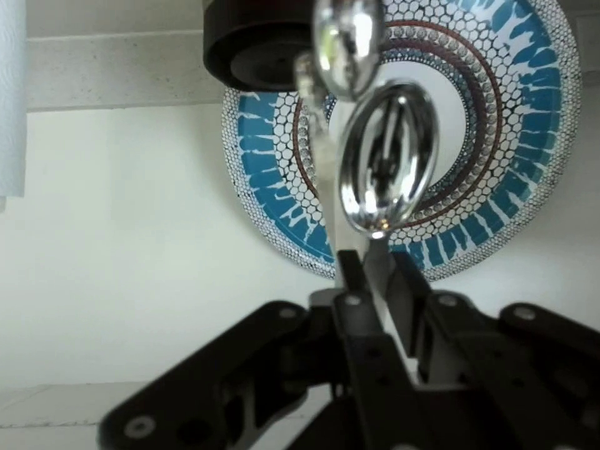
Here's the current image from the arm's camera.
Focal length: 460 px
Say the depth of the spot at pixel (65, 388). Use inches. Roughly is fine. 26 in
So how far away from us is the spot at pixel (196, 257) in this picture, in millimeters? 668 mm
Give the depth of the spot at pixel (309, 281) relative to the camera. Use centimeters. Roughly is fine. 67 cm
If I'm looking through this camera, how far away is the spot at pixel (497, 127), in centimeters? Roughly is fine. 57 cm
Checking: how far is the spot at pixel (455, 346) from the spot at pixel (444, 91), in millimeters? 515 mm
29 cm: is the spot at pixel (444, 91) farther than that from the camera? yes
